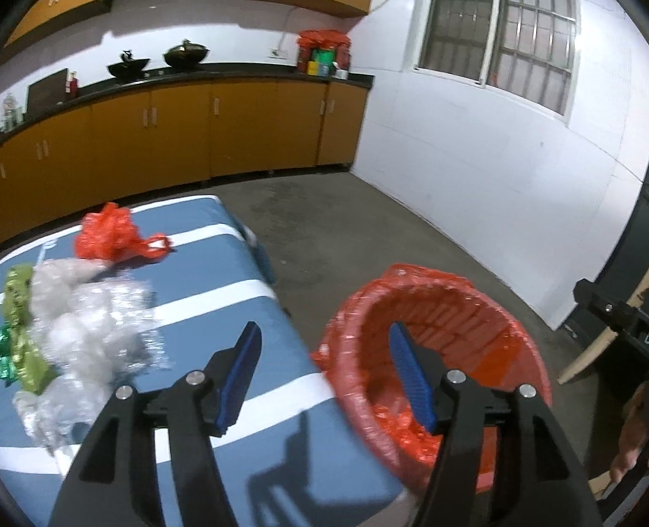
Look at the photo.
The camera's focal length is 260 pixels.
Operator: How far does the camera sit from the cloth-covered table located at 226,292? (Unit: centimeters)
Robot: 25.5 centimeters from the camera.
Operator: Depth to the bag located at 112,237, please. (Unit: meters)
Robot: Roughly 0.225 meters.
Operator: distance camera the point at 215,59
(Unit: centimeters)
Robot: Around 134.2 centimeters.
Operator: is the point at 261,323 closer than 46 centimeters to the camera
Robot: yep
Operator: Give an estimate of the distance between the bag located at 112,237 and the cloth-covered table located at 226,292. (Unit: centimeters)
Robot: 15.8 centimeters
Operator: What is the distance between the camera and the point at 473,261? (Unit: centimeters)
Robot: The depth is 130.1 centimeters.
